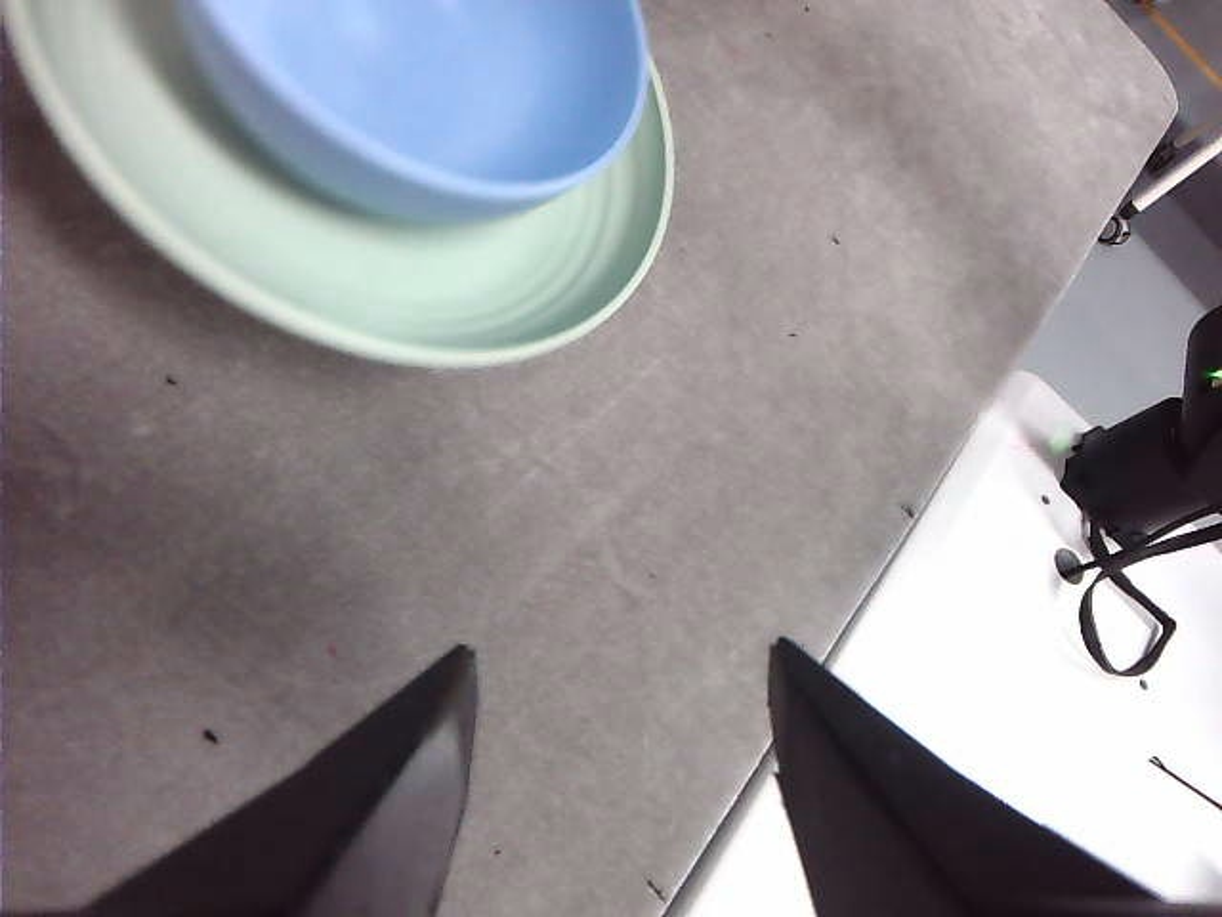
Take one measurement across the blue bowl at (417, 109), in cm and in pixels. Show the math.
Real span ≈ 14.0 cm
Edges: (231, 110), (640, 110)
Span in the image = 640 − 231 = 409 px
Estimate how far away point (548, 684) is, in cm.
32.0
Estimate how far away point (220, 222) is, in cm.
29.1
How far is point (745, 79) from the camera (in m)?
0.513
